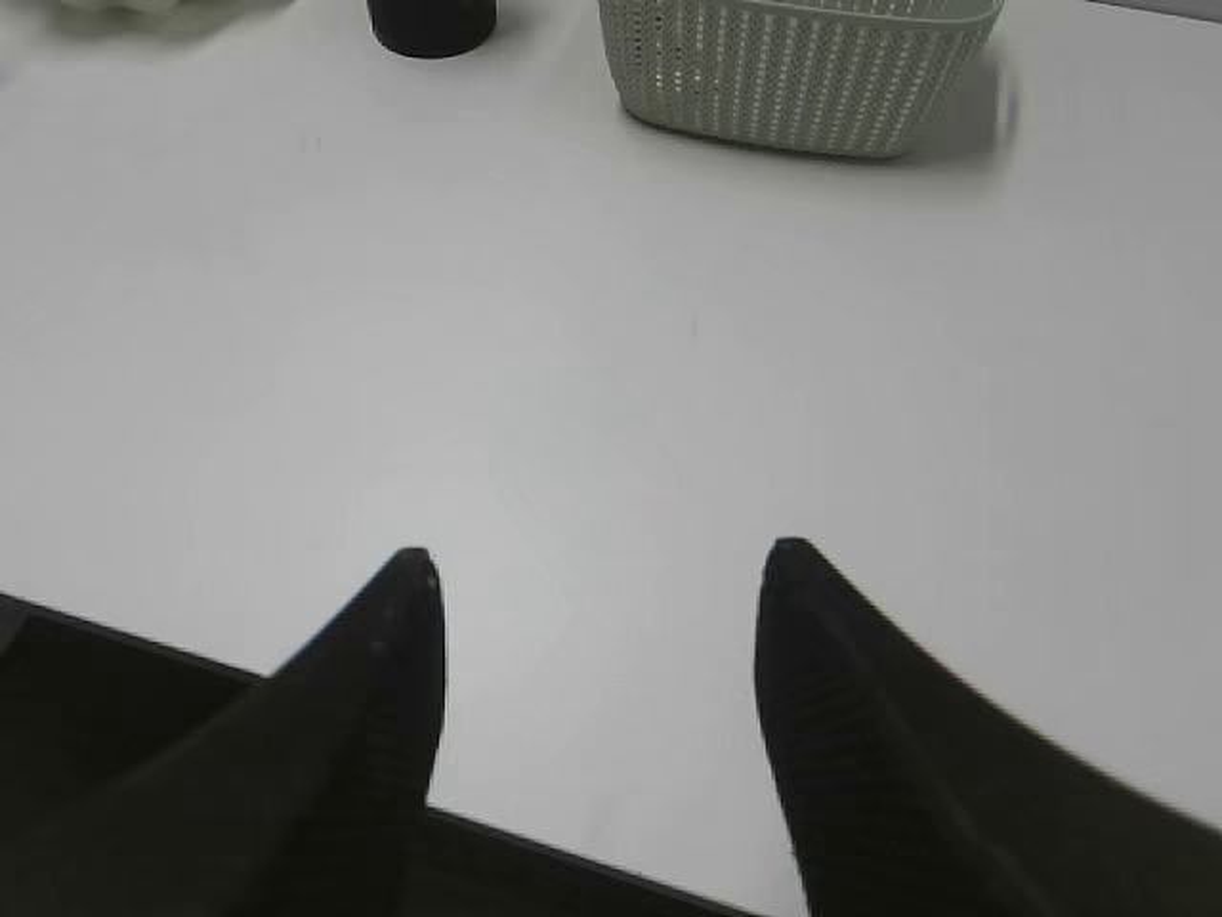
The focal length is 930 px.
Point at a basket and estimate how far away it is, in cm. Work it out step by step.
Pixel: (802, 65)
Endpoints: (613, 79), (959, 79)
Size in pixels = 959 - 613 = 346 px
True size ≈ 17.7 cm
Depth = focal length · true size / size in pixels = 930 · 17.7 / 346 = 47.6 cm
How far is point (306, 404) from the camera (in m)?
0.42
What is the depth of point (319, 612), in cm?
35.9
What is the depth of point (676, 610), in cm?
36.0
